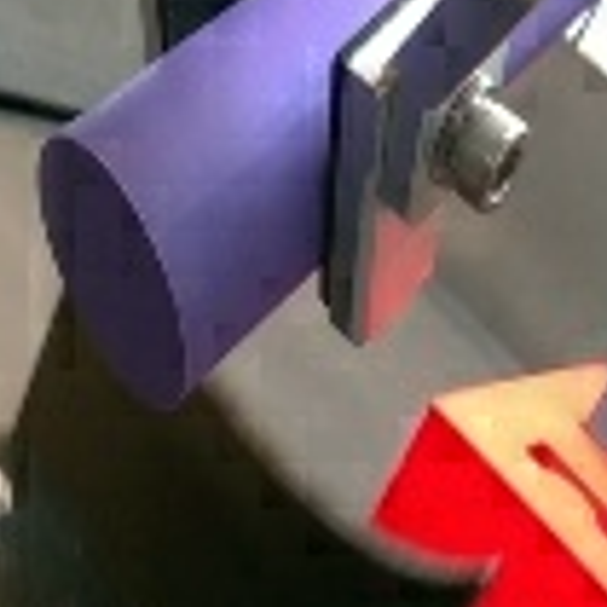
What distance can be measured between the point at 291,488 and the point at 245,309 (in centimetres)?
8.1

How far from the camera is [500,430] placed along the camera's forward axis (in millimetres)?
329

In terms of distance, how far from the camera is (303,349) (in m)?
0.422

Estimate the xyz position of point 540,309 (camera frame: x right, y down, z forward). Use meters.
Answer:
(0.154, 0.003, 0.603)

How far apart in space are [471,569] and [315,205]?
3.12 inches

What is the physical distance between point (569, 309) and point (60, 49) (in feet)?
1.122

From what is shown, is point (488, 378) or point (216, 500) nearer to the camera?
point (216, 500)

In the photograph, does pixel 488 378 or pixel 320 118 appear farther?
pixel 488 378

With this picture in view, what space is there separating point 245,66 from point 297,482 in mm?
92

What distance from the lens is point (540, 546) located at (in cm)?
29.4

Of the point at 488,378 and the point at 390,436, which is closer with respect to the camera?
the point at 390,436

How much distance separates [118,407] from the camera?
225mm

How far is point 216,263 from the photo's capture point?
0.119 meters

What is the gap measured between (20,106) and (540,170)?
343 mm

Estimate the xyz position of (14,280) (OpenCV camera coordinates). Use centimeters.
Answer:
(-10.3, -0.6, 31.6)

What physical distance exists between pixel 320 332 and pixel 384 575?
0.265m

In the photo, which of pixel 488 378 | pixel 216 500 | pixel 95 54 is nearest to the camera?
pixel 216 500

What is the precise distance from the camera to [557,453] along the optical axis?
34.8 centimetres

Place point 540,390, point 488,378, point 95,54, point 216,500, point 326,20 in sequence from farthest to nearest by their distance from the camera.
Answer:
point 488,378 > point 95,54 > point 540,390 > point 216,500 > point 326,20

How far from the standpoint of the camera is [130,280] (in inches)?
4.75

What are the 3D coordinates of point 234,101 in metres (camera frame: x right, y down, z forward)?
(-0.010, -0.021, 0.124)

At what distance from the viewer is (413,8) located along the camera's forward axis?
0.397 ft

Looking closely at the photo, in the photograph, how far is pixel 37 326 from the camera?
0.304 metres
